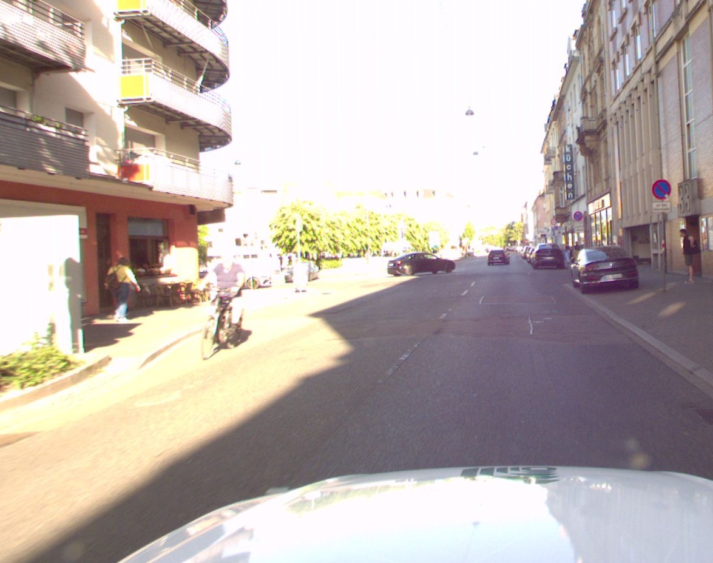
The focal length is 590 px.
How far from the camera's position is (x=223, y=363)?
10.1m

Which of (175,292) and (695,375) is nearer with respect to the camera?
(695,375)

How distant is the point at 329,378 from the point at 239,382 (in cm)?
124

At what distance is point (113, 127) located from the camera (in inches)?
825

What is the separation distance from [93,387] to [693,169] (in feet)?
59.0

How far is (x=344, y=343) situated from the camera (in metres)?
10.6

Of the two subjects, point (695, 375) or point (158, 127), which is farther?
point (158, 127)

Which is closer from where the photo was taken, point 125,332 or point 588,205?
point 125,332

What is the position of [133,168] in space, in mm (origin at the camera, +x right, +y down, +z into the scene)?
(-6685, -3592, 20751)

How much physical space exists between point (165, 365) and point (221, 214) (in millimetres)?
18084

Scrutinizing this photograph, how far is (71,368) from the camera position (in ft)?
31.8

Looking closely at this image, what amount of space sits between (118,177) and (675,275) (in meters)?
19.0

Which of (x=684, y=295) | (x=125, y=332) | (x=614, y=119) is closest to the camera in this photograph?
(x=684, y=295)

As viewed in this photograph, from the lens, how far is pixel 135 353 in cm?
1153

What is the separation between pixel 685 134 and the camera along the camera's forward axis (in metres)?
18.4

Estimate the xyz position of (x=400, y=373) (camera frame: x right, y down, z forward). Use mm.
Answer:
(600, 1113, 7429)

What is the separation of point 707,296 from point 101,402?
1260cm

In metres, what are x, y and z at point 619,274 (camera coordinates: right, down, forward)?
(7.89, -0.16, 16.38)

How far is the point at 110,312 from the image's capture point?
17.5 meters

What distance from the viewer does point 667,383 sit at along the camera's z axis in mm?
6118

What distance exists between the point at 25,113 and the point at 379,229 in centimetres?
6392

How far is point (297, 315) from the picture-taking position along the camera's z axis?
17.4 metres

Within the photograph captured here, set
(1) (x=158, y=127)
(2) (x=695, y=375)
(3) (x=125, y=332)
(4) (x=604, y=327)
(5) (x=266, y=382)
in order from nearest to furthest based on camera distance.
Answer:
(2) (x=695, y=375)
(5) (x=266, y=382)
(4) (x=604, y=327)
(3) (x=125, y=332)
(1) (x=158, y=127)
